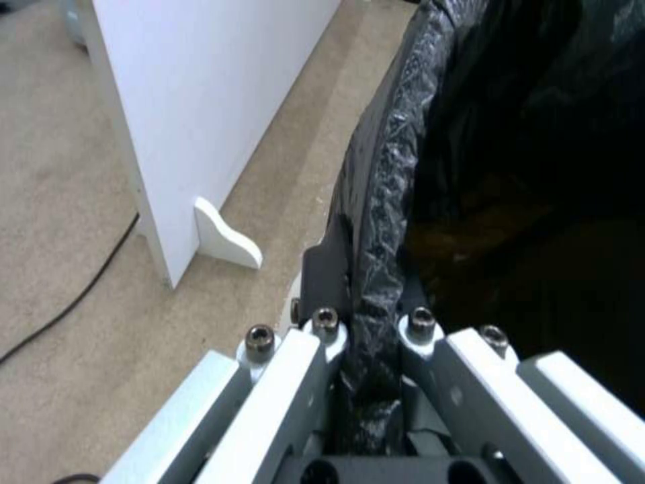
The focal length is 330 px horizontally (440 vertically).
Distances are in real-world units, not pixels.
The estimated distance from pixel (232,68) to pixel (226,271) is 0.334 m.
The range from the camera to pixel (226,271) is 0.712 m.
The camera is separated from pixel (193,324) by 0.635 m.
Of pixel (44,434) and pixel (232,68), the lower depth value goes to pixel (44,434).
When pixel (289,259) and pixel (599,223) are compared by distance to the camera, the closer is pixel (599,223).
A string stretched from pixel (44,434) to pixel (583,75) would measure 0.723 m.
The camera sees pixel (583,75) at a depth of 0.162 m.
